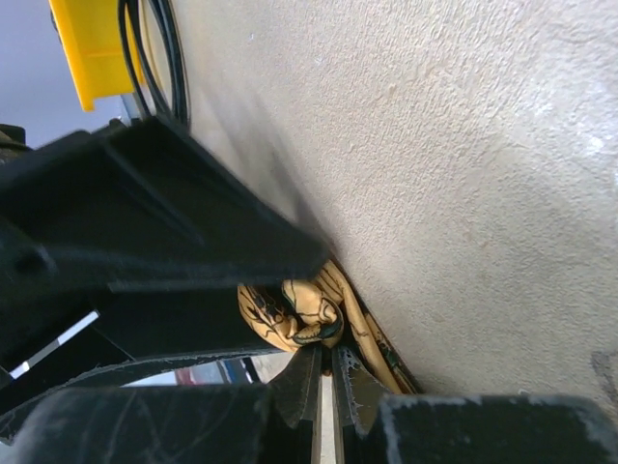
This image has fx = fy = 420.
Input: how far is the yellow bin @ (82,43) off the gripper centerline, left or right, in cm? Answer in a sentence.
Output: For the fingers to line up with the yellow bin, the hand should shift 23.1 cm left.
